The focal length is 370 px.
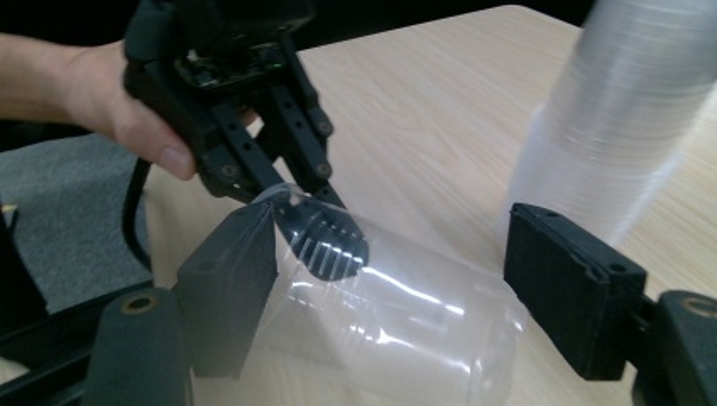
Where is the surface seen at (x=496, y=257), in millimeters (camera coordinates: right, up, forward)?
(94, -38, 249)

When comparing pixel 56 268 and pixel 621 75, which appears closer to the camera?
pixel 621 75

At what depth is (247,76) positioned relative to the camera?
15.7 cm

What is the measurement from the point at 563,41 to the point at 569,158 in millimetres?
415

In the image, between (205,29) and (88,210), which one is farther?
(88,210)

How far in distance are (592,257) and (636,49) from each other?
4.77 inches

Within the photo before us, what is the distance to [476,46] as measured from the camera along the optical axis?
0.494 m

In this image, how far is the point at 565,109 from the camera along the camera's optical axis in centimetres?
17.8

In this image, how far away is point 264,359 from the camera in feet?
0.675

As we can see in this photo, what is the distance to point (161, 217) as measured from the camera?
287mm

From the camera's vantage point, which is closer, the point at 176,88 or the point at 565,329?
the point at 565,329

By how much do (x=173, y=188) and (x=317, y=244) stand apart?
0.215m

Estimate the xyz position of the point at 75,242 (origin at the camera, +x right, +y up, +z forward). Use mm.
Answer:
(-862, -123, 1113)

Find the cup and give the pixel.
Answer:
(398, 312)

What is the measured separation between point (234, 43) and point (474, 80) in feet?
1.135

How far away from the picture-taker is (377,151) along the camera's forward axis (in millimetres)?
337

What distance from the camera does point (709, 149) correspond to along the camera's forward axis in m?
0.325

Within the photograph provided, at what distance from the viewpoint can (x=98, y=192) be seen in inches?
49.86
